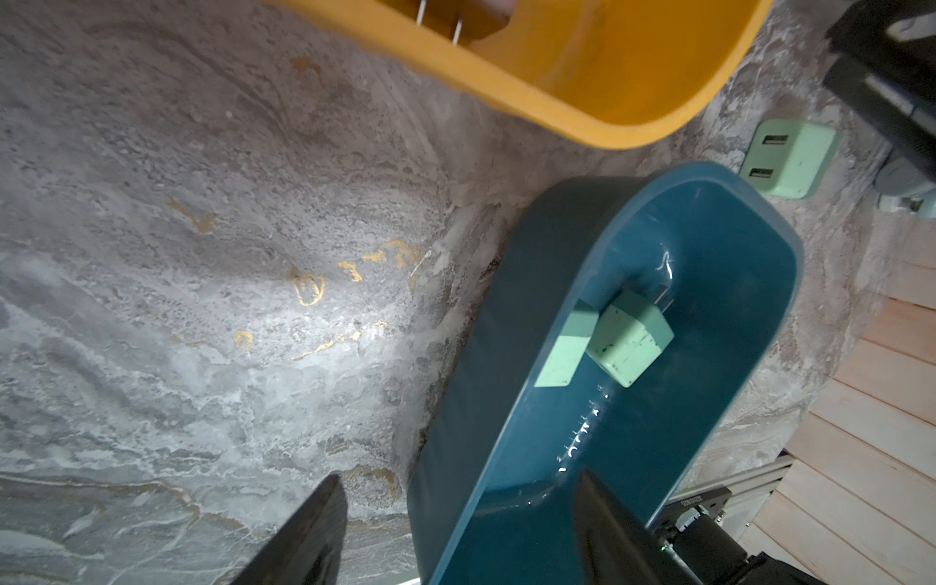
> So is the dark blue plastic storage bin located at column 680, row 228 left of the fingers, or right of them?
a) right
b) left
a) right
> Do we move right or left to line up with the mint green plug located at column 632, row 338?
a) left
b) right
b) right
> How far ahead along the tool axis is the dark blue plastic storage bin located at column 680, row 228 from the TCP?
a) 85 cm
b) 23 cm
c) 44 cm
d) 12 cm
d) 12 cm
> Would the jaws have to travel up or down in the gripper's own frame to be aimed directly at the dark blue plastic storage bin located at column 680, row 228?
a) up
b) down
a) up
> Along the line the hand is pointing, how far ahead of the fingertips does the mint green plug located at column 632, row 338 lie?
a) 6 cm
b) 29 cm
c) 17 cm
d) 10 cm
d) 10 cm
